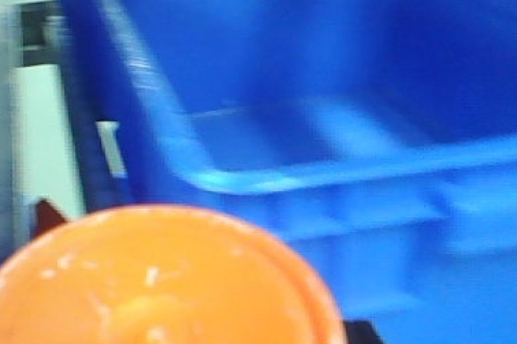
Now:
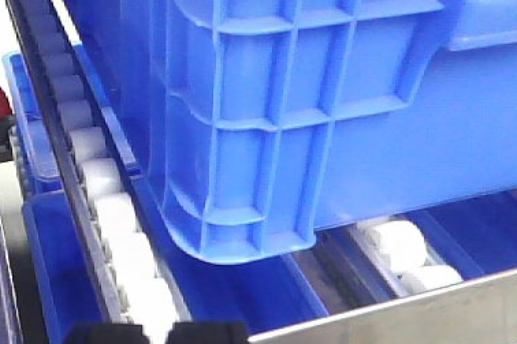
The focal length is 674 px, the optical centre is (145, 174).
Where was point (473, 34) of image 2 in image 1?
[474, 241]
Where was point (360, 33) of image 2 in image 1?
[363, 239]
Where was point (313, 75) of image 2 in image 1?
hidden
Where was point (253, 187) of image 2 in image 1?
out of view
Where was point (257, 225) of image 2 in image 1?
out of view
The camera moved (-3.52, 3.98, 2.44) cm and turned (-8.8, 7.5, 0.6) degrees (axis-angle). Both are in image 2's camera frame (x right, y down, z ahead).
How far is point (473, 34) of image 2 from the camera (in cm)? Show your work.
Same point in image 1: (474, 241)
Lens distortion: small
Corrected for the turn = (474, 241) rotated by (8.8, -7.5, -0.6) degrees = (370, 133)
Disparity in x = 370 - 473 = -103 px
Pixels from centre = 370 - 145 = 225 px
Depth = (focal length · move right - pixels from centre · move ahead) / disparity = (674 · (-3.52) - 225 · 2.44) / (-103) = (-2372.48 - 549) / (-103) = -2921.48 / (-103) = 28.4 cm
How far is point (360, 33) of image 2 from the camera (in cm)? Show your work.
Same point in image 1: (363, 239)
Lens distortion: small
Corrected for the turn = (363, 239) rotated by (8.8, -7.5, -0.6) degrees = (269, 133)
Disparity in y = 133 - 33 = 100 px
Pixels from centre = 133 - 174 = -41 px
Depth = (focal length · move down - pixels from centre · move ahead) / disparity = (674 · 3.98 - (-41) · 2.44) / 100 = (2682.52 - (-100.04)) / 100 = 2782.56 / 100 = 27.8 cm
